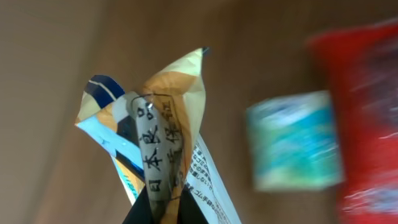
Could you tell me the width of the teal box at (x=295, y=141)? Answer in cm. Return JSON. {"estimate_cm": 7.3}
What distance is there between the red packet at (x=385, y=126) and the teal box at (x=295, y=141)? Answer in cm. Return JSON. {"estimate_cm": 6.2}
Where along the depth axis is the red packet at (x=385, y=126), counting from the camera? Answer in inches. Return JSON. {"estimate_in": 7.4}
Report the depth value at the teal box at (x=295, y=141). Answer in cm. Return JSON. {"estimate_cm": 22.0}
